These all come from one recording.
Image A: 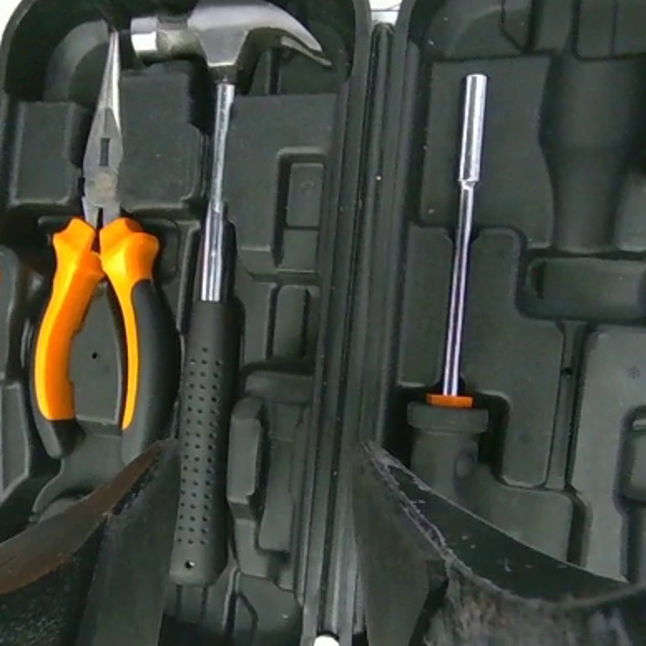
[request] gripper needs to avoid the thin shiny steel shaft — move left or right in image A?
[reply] left
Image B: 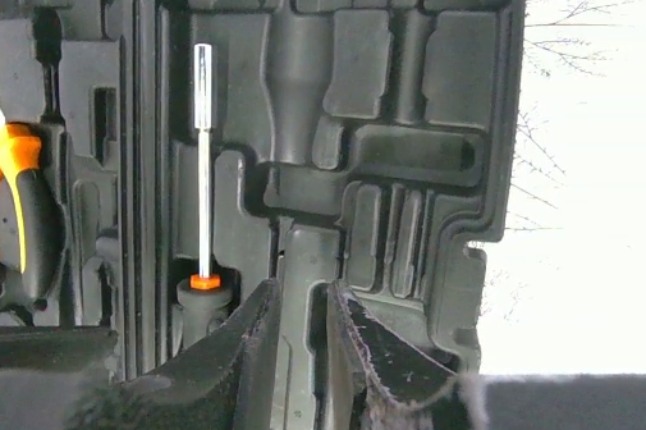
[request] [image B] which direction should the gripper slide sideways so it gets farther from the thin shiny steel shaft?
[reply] right
